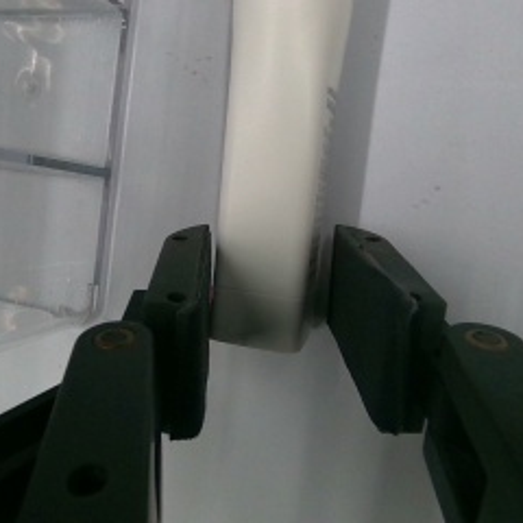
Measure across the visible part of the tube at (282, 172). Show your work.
Actual size ≈ 1.9 cm
Edge pixels: (222, 167), (322, 176)
Apparent size = √((322 − 222)² + (176 − 167)²) = 100 px
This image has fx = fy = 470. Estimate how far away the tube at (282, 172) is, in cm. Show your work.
Depth = focal length × actual size / apparent size = 470 × 1.9 / 100 = 8.9 cm
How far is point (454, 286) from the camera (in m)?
0.10
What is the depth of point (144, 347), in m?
0.07
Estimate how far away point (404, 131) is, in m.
0.10
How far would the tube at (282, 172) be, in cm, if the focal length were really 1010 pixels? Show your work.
Depth = focal length × actual size / apparent size = 1010 × 1.9 / 100 = 19.2 cm
